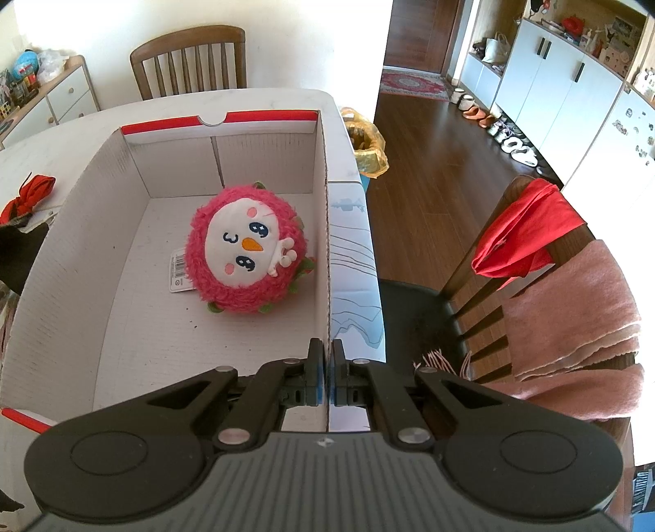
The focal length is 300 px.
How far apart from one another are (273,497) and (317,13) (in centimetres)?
115.6

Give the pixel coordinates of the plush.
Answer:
[246,254]

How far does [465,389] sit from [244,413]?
5.8 cm

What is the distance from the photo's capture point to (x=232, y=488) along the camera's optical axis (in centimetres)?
4.2

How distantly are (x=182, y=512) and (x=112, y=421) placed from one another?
3.1 centimetres

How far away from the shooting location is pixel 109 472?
0.04 metres

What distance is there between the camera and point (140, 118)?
39.4 cm

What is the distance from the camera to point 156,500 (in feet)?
0.11

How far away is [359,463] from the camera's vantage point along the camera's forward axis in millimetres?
49

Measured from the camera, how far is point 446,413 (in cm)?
6.2

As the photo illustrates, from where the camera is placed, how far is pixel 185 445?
1.97 inches

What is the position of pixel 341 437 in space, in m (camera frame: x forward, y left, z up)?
(0.057, -0.004, -0.034)

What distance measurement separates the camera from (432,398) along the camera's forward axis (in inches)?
2.75

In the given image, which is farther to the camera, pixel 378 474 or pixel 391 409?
pixel 391 409

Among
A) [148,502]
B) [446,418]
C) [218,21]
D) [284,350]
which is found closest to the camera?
[148,502]

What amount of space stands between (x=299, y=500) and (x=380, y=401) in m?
0.04

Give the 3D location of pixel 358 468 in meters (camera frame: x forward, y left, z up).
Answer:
(0.048, -0.007, -0.036)
